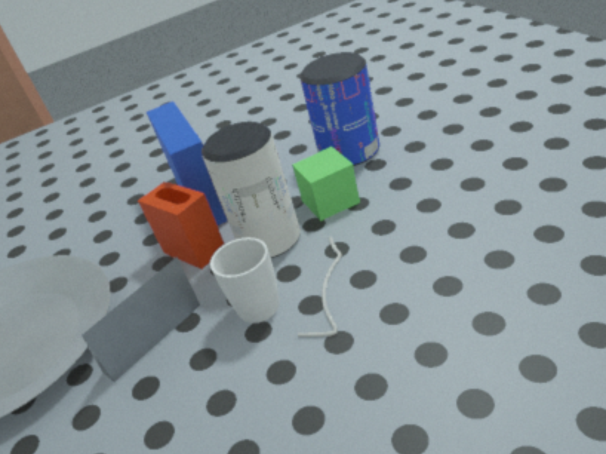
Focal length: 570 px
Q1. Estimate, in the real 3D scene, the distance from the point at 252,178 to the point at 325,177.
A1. 9.3 centimetres

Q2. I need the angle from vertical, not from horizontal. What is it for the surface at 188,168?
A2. 0 degrees

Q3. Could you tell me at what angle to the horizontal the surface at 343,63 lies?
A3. 0 degrees

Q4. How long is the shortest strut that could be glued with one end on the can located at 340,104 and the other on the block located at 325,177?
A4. 2.8 centimetres

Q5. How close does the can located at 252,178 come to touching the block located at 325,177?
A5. 2.4 centimetres

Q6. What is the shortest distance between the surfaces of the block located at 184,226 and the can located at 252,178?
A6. 1.5 centimetres

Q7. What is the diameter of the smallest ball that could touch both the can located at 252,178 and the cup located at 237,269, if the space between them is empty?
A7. 3.8 centimetres

